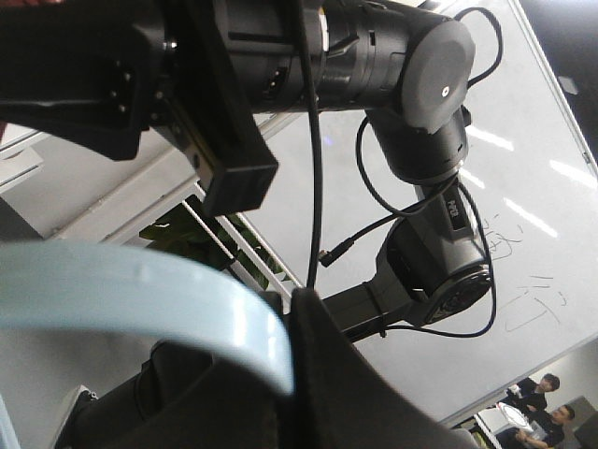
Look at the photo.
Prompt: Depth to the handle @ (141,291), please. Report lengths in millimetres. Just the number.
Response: 69

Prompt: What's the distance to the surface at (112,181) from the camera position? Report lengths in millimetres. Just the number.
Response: 1542

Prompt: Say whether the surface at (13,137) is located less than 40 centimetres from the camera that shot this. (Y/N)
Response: N

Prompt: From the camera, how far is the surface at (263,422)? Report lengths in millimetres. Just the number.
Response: 63

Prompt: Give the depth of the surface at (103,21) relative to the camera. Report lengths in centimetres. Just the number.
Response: 15.4

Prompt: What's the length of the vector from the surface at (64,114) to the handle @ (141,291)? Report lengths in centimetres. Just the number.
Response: 12.4

